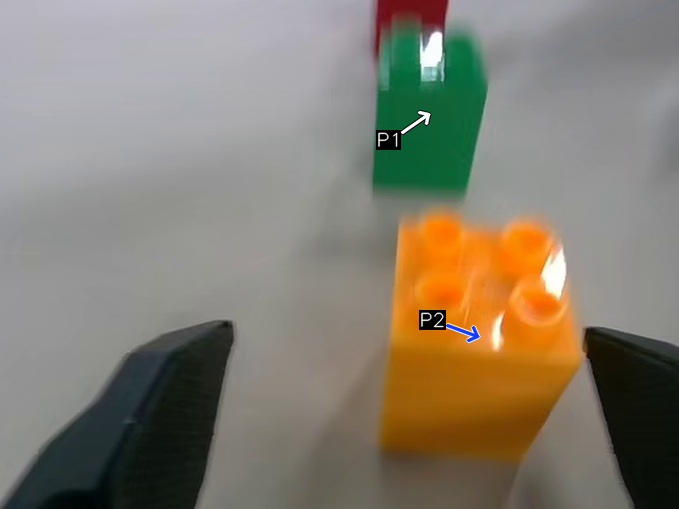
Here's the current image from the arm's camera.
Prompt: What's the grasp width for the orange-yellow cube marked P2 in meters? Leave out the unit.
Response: 0.03

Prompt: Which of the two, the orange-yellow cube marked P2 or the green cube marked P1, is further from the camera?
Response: green cube

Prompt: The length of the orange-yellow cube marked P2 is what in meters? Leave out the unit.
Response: 0.05

